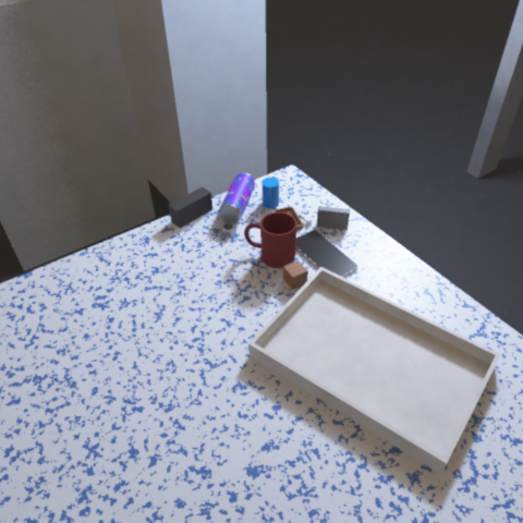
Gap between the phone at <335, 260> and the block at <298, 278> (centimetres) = 4
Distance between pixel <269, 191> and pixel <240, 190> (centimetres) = 7
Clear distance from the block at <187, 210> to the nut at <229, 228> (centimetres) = 7
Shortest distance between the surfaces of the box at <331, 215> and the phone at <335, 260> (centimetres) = 2
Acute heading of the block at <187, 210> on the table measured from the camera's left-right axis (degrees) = 44
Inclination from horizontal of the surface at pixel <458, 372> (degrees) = 0
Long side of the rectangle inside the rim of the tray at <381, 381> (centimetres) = 34
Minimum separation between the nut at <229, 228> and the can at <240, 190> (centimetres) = 1
